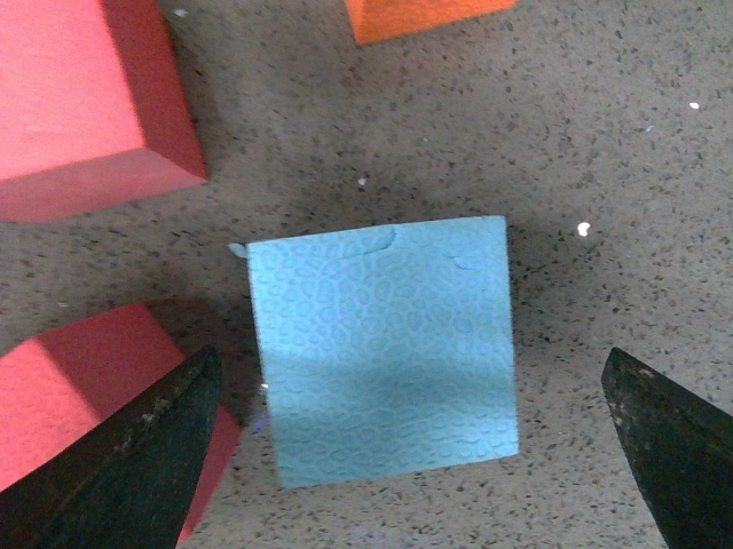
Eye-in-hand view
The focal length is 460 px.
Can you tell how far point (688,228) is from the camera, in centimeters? 17.5 cm
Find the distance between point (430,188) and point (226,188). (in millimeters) 71 mm
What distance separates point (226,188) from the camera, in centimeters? 15.5 cm
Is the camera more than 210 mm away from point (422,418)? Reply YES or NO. NO
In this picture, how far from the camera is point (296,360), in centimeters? 10.0 cm
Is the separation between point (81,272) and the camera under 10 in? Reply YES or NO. YES
